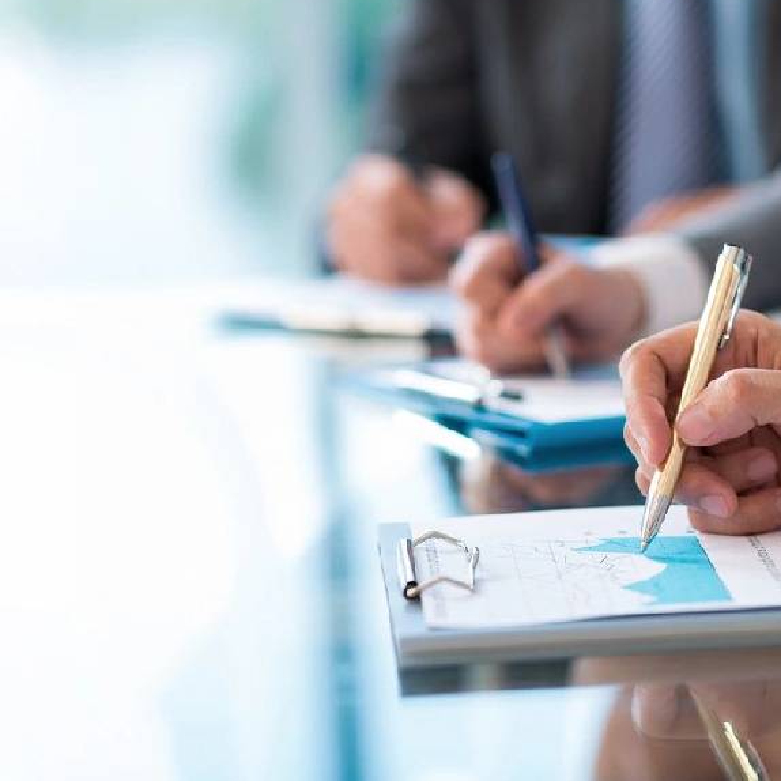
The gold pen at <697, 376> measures 1 cm across.
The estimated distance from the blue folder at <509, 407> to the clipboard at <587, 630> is 37 cm.
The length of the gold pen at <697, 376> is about 14 cm.
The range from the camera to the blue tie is 221 cm.
